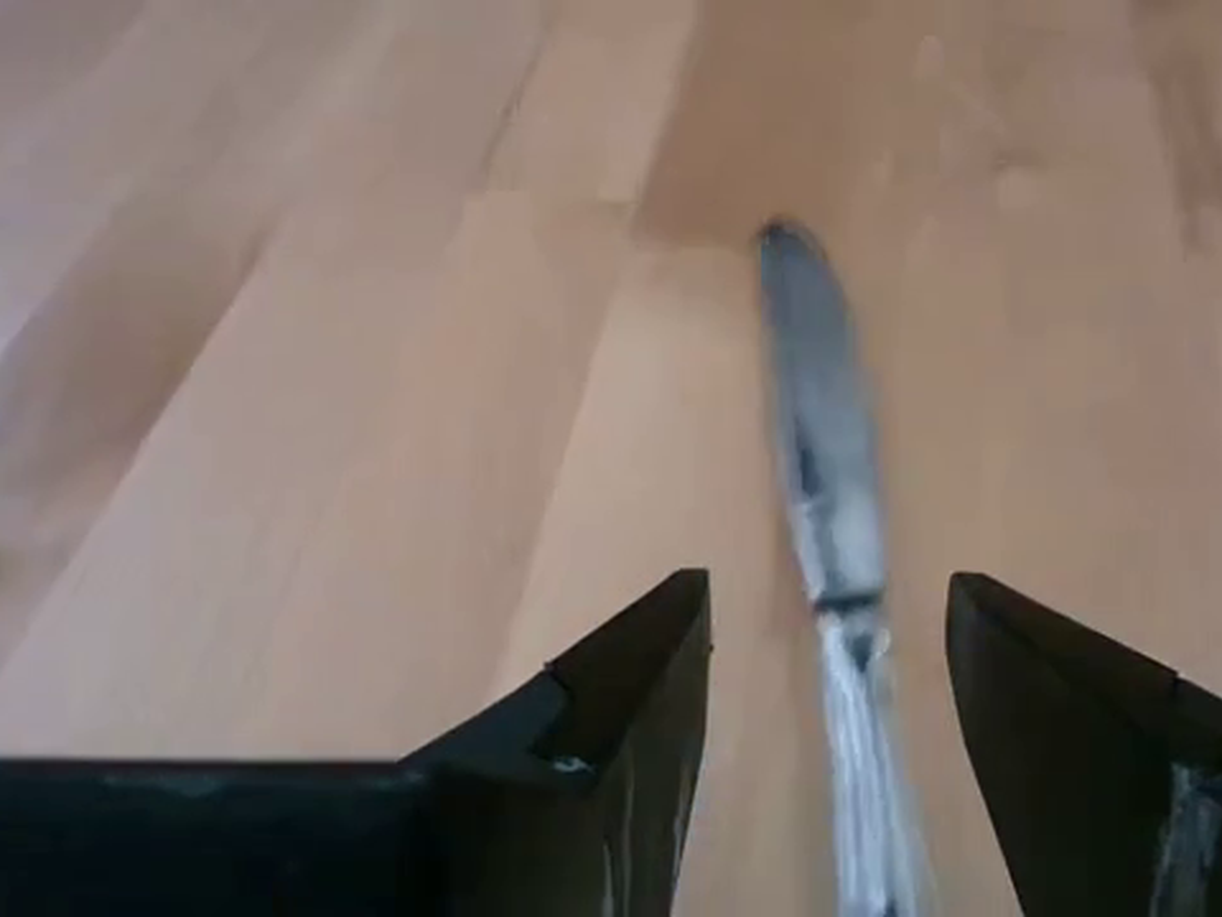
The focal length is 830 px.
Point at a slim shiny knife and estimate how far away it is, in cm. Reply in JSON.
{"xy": [826, 424], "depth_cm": 18.3}
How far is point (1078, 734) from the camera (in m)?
0.07
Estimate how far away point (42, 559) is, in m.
0.17
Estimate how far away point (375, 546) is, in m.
0.17
